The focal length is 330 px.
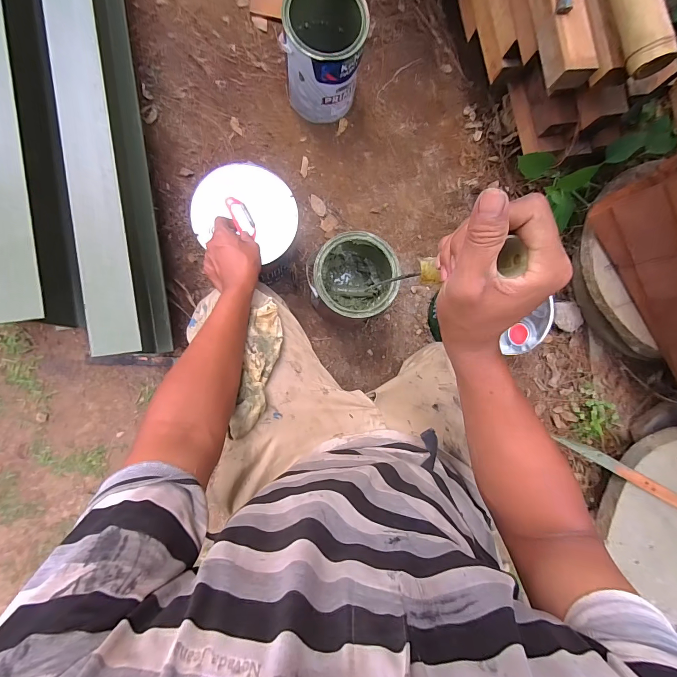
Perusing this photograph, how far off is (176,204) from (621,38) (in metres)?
0.886

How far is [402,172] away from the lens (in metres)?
0.836

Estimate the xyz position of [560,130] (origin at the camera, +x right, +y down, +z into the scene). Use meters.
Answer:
(0.490, -0.460, 0.736)

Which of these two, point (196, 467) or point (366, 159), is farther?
point (366, 159)

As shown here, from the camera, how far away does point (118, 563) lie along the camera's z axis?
20.7 cm

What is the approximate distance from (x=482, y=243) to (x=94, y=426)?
84.4 centimetres

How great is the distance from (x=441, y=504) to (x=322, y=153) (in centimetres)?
79.7

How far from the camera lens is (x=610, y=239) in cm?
69.3

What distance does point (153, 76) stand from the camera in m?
0.775

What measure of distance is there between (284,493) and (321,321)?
524 mm

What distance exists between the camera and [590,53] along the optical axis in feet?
1.865

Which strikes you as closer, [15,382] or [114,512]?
[114,512]

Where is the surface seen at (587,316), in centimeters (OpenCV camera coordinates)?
(62.5, -5.5, 83.6)

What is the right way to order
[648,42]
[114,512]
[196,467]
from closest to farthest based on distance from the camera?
[114,512] < [196,467] < [648,42]

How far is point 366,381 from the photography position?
0.815 metres

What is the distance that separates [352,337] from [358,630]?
0.649m

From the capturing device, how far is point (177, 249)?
0.759 m

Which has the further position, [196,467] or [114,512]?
[196,467]

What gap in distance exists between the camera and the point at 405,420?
548 millimetres

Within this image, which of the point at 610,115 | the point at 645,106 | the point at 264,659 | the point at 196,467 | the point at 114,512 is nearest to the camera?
the point at 264,659

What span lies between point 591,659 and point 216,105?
1.055m

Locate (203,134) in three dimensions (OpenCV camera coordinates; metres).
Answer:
(-0.319, -0.482, 0.785)

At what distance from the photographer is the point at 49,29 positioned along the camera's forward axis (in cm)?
54.9
